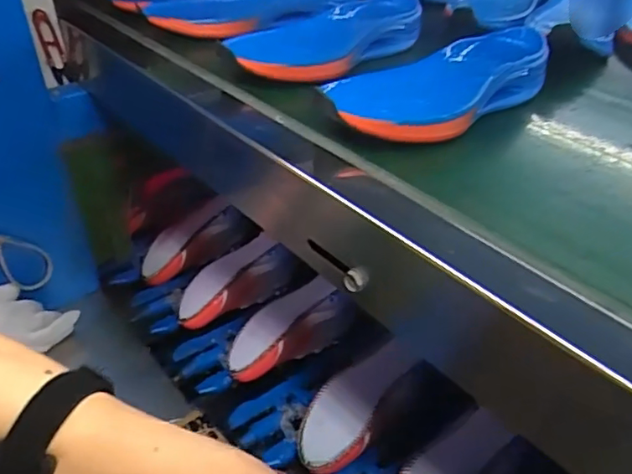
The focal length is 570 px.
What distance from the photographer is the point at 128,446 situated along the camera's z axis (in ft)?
0.900

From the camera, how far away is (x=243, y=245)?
0.891 metres

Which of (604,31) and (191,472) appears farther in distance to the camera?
(604,31)

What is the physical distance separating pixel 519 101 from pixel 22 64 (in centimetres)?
56.7

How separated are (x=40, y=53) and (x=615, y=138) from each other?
64.8 cm

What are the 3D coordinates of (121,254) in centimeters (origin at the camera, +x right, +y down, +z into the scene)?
(-31.8, 2.8, 92.9)

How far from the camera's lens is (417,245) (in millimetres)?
331

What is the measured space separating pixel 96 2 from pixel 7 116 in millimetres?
188

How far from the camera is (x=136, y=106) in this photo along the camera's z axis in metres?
0.612

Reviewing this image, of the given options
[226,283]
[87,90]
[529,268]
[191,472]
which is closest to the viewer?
[191,472]

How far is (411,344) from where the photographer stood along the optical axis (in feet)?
2.261

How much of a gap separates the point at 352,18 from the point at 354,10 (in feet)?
0.037

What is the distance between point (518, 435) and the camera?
2.089 ft

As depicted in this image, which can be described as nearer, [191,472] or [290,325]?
[191,472]

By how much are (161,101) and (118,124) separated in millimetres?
161

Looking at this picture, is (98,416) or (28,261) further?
(28,261)

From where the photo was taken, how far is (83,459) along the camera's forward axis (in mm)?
271

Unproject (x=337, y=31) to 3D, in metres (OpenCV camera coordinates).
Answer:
(0.023, -0.222, 0.615)

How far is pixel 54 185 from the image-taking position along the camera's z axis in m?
0.815

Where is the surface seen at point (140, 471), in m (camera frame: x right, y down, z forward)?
(-0.083, 0.111, 0.269)

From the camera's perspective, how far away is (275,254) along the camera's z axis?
85.6cm

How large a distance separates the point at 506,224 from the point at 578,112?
0.769 feet

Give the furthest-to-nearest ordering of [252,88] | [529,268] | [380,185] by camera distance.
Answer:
[252,88] > [380,185] > [529,268]
